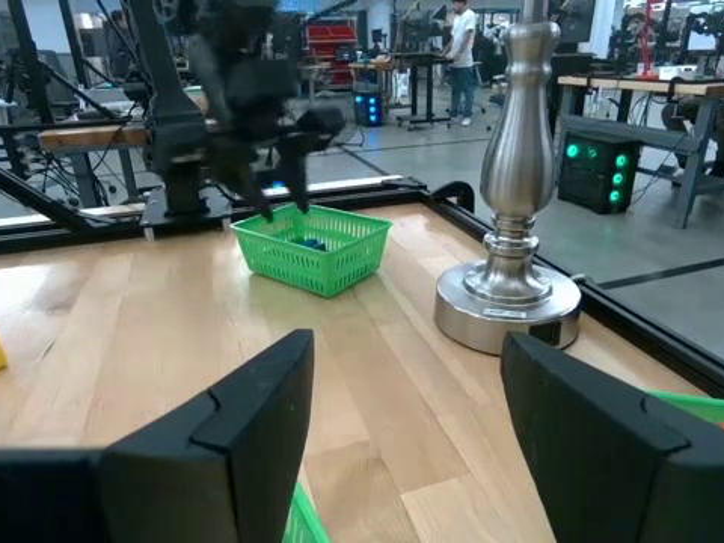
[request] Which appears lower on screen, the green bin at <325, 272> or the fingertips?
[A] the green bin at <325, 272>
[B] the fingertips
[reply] [B] the fingertips
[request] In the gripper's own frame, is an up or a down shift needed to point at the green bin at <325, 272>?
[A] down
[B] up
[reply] [A] down
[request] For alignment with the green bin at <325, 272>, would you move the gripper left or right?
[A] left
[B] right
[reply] [A] left
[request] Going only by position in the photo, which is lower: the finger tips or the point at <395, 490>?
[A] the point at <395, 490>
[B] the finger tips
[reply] [A] the point at <395, 490>
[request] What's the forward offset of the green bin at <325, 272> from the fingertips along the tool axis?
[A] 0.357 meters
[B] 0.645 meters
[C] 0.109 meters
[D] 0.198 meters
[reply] [A] 0.357 meters
